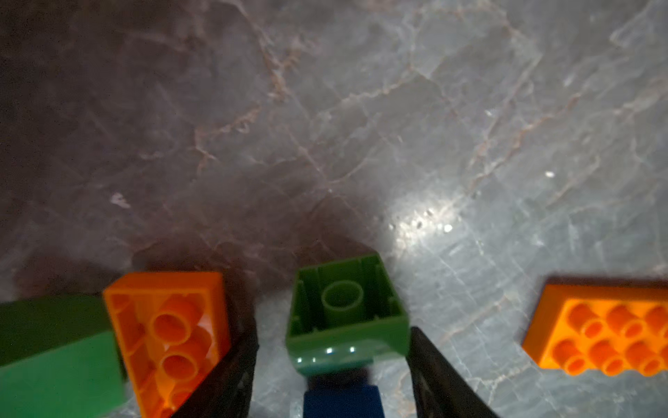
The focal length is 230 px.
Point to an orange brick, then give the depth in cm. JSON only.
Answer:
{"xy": [169, 332], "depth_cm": 7.9}

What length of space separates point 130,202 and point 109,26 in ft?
0.155

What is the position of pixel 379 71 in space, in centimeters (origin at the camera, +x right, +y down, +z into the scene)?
(1.4, -3.8, 7.0)

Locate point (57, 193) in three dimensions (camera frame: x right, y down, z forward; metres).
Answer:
(-0.089, -0.004, 0.076)

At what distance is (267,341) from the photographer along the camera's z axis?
3.82 inches

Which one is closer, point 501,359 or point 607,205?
point 607,205

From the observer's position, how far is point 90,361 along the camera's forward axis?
0.078m

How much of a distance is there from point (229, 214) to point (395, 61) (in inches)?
2.74

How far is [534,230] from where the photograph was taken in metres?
0.089

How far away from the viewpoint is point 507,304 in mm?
98

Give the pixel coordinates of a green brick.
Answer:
(347,307)

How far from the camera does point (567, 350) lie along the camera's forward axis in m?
0.092

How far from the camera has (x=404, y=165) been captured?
0.258 ft

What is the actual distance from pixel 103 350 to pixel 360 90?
117mm

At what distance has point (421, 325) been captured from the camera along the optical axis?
0.324 ft

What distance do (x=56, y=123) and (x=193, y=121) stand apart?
1.58 inches

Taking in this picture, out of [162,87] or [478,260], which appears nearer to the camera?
[162,87]

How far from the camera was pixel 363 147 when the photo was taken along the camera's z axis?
0.076m

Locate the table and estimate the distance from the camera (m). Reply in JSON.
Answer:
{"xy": [360, 108], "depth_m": 0.073}
